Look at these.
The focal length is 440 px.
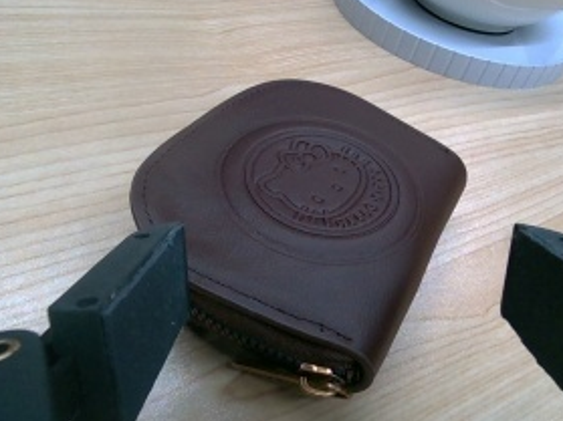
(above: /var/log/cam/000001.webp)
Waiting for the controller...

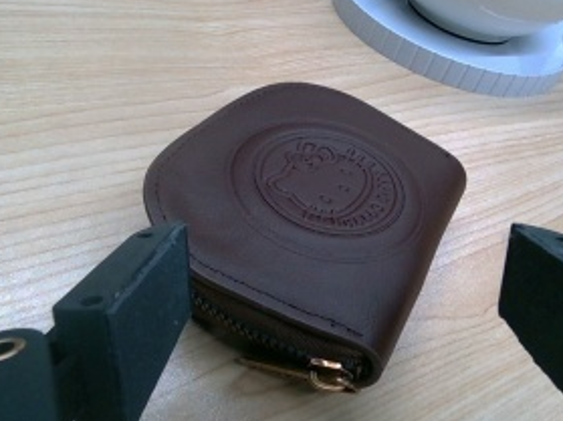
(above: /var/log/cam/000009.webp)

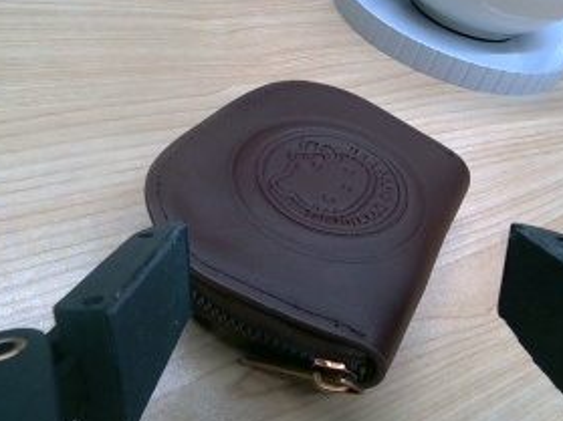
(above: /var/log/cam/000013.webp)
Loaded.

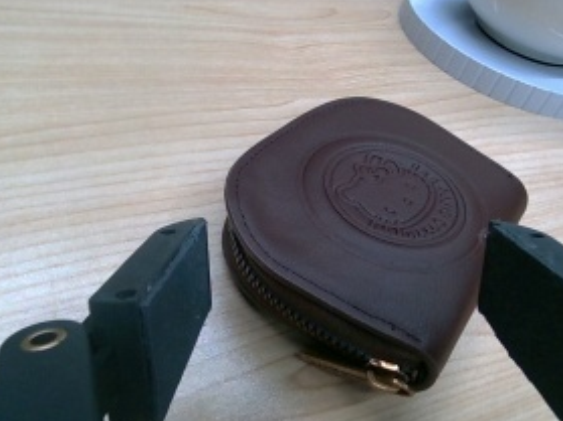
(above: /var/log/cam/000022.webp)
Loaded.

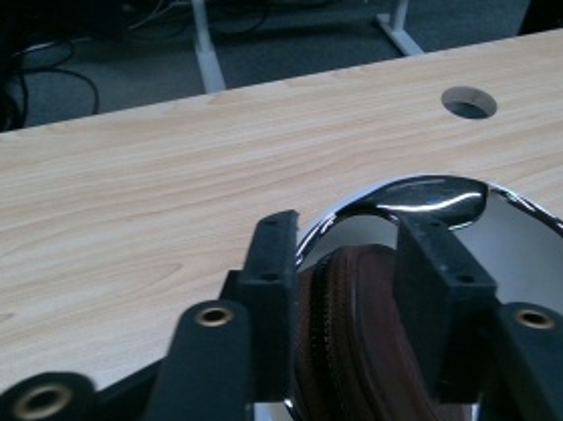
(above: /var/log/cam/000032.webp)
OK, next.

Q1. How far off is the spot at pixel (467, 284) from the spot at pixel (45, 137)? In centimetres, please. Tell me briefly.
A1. Straight line: 37.6 centimetres.

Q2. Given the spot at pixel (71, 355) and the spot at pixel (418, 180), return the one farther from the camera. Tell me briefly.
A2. The spot at pixel (71, 355).

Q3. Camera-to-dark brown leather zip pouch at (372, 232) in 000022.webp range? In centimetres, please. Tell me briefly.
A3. Depth: 13.2 centimetres.

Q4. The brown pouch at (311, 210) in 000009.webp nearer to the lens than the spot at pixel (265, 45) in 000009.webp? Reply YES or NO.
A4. YES

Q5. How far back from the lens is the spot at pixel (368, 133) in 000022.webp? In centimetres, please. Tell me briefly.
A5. 16.3 centimetres, roughly.

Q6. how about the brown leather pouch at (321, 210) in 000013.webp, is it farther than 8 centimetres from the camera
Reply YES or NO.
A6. YES

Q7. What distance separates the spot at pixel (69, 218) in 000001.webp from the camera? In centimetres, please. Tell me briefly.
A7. It's roughly 14.8 centimetres from the lens.

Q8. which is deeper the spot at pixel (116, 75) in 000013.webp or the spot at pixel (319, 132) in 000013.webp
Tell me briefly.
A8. The spot at pixel (116, 75) in 000013.webp sits farther back.

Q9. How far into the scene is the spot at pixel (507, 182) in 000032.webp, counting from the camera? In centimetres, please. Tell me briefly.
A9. Looks like 32.5 centimetres.

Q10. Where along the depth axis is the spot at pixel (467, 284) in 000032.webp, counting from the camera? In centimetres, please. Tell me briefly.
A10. It's roughly 7.2 centimetres from the lens.

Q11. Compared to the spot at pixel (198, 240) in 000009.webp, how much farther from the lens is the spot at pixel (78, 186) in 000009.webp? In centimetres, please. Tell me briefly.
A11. The spot at pixel (78, 186) in 000009.webp is 4.1 centimetres farther back.

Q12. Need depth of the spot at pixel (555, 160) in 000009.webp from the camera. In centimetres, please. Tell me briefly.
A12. It's 22.7 centimetres away.

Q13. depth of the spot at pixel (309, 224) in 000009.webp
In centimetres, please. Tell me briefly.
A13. Roughly 12.6 centimetres from the viewpoint.

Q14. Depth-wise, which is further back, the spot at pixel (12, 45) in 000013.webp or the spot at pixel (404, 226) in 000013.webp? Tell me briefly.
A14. The spot at pixel (12, 45) in 000013.webp sits farther back.

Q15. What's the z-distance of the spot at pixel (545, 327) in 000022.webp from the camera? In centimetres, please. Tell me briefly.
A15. That's 7.5 centimetres.

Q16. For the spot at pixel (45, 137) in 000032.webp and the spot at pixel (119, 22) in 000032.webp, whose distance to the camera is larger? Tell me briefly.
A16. Looks like the spot at pixel (119, 22) in 000032.webp.

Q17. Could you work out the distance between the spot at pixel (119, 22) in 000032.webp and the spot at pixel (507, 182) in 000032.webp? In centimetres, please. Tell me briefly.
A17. Straight line: 138.5 centimetres.

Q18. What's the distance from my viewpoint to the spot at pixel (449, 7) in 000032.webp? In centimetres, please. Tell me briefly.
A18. Estimated at 205.7 centimetres.

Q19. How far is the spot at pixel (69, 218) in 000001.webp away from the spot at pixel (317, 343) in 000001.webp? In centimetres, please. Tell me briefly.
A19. Estimated: 9.5 centimetres.

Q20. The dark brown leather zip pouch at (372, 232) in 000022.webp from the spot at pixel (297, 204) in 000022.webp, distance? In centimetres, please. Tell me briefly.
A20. My estimate is 2.4 centimetres.

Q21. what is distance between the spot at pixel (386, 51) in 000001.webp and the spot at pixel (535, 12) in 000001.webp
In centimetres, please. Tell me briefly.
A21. The distance is about 8.6 centimetres.

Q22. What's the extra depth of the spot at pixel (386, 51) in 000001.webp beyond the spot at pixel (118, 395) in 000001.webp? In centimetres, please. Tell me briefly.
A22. 19.0 centimetres.

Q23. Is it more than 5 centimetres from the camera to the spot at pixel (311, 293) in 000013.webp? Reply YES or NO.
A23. YES

